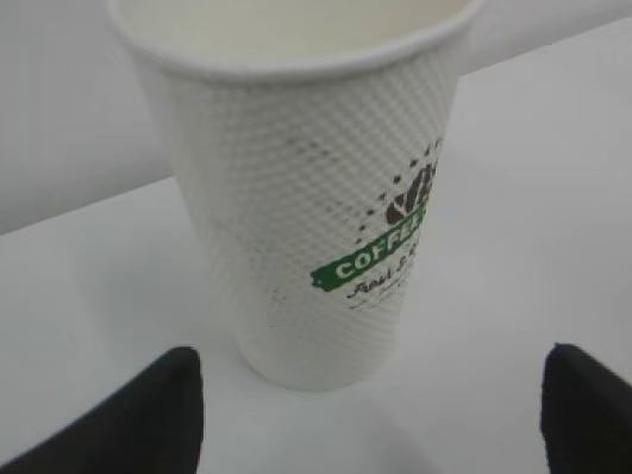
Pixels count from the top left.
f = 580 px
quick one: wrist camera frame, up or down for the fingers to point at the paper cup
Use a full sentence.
To aim directly at the paper cup, the end effector must shift, in its own camera frame, up.

